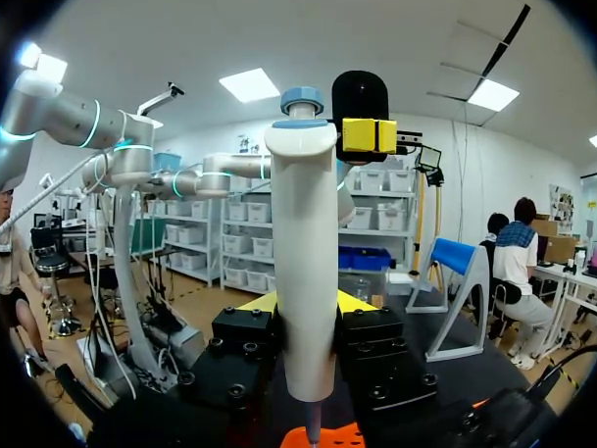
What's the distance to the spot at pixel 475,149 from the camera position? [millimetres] Around 2081 mm
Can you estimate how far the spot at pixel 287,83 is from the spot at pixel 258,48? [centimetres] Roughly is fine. Around 70 cm
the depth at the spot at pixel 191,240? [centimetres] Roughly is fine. Around 294 cm
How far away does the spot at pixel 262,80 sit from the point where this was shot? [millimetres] Around 1971 mm
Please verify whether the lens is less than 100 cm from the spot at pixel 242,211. No
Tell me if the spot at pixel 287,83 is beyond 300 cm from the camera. No
